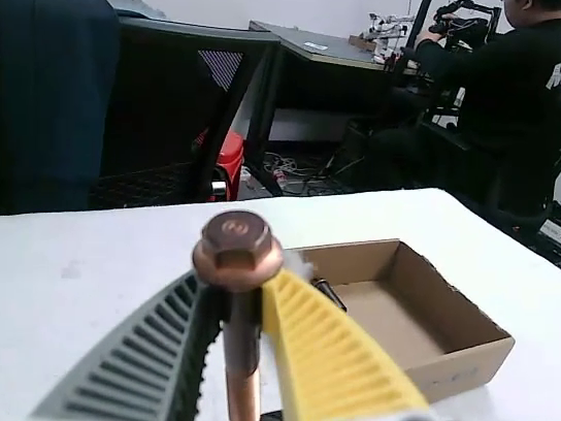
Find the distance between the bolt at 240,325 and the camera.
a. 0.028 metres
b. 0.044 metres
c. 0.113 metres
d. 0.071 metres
c

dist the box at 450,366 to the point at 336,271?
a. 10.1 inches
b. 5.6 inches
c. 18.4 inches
b

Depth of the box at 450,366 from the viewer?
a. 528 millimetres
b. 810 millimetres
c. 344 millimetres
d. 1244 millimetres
c

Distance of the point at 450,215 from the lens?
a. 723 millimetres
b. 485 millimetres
a

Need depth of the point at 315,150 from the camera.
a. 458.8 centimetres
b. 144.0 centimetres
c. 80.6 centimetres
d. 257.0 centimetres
d

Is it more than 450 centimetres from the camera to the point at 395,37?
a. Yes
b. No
b

